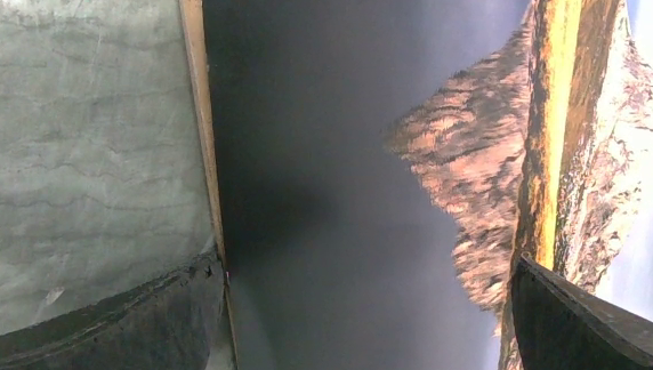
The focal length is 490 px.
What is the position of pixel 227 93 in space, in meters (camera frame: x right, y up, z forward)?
(-0.028, 0.027, 0.150)

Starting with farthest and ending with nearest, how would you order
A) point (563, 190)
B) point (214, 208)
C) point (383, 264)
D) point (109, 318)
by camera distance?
point (563, 190)
point (383, 264)
point (214, 208)
point (109, 318)

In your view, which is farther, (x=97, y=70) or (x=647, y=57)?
(x=647, y=57)

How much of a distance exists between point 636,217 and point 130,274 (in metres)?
0.29

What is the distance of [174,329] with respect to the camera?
119mm

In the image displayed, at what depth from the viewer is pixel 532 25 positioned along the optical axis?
209mm

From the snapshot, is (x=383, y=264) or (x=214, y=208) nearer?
(x=214, y=208)

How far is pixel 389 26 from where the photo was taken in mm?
175

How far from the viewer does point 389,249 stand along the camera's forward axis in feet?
0.63

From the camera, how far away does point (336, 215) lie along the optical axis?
0.18 meters

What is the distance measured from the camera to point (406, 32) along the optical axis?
17.8 centimetres

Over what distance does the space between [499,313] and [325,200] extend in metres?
0.12

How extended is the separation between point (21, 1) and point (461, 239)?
0.552ft

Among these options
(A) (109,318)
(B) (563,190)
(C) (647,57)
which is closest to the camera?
(A) (109,318)

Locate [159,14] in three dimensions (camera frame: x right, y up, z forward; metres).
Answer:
(-0.043, 0.045, 0.137)

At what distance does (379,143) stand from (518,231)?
0.10 m

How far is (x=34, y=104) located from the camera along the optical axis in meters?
0.13

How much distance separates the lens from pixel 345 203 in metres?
0.18

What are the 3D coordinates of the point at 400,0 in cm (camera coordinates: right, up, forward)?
(2.7, 6.5, 17.5)

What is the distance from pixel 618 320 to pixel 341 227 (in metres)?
0.10

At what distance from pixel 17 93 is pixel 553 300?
13.3 centimetres

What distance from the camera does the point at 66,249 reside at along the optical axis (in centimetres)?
13.5
